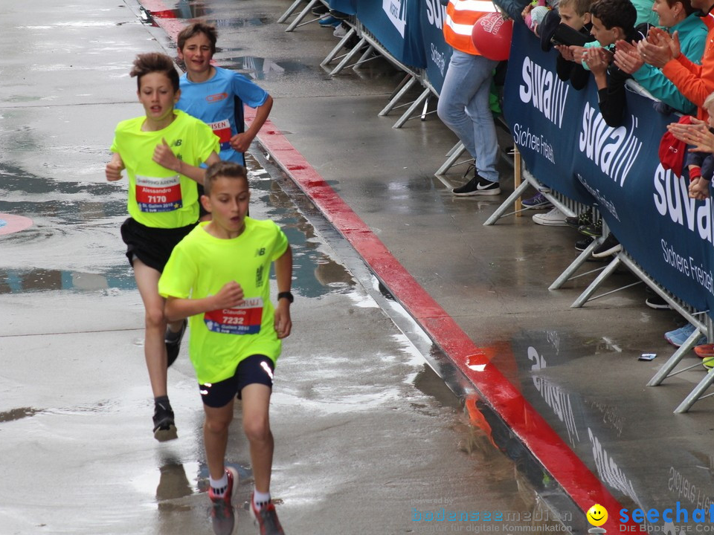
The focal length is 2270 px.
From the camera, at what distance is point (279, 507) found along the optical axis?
430 inches

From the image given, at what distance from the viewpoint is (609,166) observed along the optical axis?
15.0 metres

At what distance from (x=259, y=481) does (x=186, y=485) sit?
1237 mm

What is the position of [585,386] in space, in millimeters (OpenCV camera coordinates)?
(1355, 707, 13468)

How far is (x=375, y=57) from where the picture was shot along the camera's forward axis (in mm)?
32094

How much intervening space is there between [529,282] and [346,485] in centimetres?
586

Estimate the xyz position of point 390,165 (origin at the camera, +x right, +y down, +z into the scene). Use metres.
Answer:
(0.34, -1.04, 23.05)

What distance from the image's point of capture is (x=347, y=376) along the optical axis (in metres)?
13.9

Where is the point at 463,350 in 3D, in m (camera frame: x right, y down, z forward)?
(0.69, 0.53, 14.60)

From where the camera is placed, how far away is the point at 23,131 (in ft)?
84.6

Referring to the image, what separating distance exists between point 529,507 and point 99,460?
8.03ft

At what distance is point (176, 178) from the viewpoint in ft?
41.1

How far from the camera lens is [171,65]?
489 inches

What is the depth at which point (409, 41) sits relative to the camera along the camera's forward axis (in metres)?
24.8

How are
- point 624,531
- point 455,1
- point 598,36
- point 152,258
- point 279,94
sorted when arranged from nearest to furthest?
point 624,531 < point 152,258 < point 598,36 < point 455,1 < point 279,94

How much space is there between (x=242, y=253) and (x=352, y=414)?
283cm

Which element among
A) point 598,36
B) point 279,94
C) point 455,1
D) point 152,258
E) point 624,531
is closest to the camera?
point 624,531

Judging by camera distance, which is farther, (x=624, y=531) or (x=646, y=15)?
(x=646, y=15)

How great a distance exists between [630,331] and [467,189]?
6.18 meters

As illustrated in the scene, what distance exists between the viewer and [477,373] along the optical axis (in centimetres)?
1390

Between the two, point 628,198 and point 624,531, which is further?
point 628,198

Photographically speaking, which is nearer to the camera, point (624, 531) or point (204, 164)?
point (624, 531)

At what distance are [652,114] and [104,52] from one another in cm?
2081
